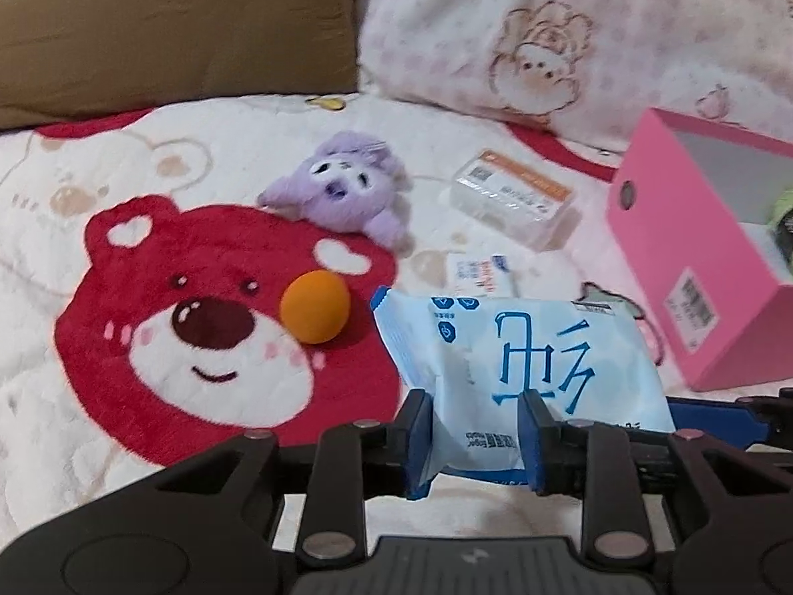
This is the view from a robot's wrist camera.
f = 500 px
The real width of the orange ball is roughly 45 mm.
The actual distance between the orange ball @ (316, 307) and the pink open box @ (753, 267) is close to 254 mm.
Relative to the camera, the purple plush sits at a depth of 340 mm.
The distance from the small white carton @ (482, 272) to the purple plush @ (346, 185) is 113 mm.
